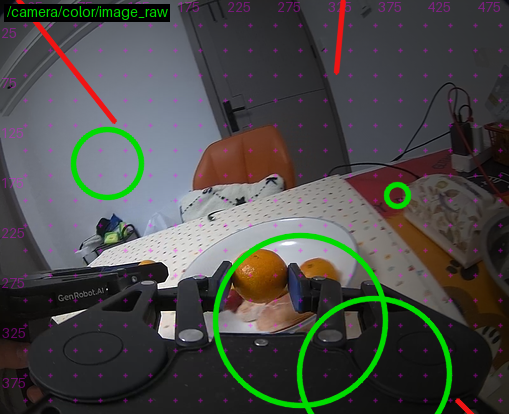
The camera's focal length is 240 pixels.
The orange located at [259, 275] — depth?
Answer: 4.8 inches
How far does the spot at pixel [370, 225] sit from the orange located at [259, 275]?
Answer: 9.3 inches
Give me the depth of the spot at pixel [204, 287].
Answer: 3.8 inches
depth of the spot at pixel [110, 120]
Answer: 61.3 inches
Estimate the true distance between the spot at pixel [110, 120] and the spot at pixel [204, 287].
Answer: 80.6 inches
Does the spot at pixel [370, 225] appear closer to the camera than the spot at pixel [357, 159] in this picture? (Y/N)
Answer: Y
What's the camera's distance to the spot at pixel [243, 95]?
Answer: 61.2 inches
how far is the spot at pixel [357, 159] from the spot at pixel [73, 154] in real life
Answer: 94.4 inches
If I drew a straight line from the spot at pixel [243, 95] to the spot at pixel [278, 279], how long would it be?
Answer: 65.8 inches
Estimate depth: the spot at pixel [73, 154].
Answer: 63.9 inches
